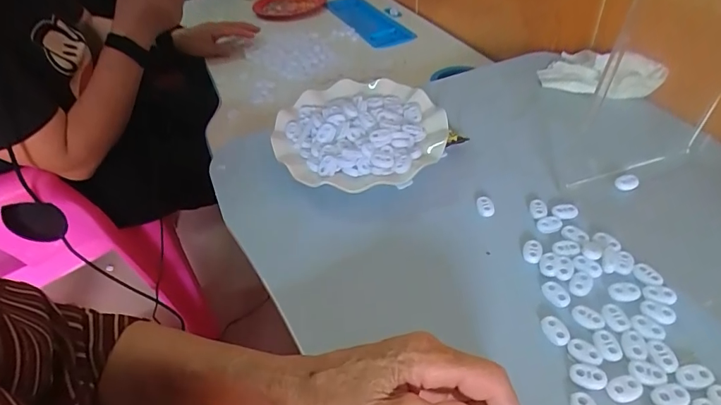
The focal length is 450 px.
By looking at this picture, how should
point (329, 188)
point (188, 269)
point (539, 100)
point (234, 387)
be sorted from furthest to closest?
point (188, 269) > point (539, 100) > point (329, 188) > point (234, 387)

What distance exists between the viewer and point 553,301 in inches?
13.13

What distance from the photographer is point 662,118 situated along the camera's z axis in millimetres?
464

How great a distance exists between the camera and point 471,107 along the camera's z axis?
52.0 centimetres

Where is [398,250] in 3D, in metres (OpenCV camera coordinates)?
(0.036, 0.046, 0.431)

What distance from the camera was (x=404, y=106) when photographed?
49.4 centimetres

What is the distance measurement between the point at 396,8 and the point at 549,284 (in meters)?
0.660

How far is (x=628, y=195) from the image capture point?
40.7 cm

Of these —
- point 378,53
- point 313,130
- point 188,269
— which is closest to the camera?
point 313,130

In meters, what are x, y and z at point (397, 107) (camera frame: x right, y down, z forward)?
(0.041, -0.104, 0.490)

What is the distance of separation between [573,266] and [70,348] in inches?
14.67

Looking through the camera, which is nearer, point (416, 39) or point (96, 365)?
point (96, 365)

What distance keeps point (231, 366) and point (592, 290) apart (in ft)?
0.880

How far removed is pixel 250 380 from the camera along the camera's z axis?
27.3 centimetres

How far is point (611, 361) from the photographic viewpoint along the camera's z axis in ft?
0.979

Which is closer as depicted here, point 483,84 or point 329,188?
point 329,188

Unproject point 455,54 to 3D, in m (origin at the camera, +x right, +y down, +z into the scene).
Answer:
(0.164, -0.256, 0.774)

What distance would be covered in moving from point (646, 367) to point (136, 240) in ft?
2.853

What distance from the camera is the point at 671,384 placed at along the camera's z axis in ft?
0.930

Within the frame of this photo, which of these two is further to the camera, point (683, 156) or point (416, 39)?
point (416, 39)

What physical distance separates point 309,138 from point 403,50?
358 mm

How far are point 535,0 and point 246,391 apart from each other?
0.871 meters

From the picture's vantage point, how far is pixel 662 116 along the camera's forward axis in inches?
18.33
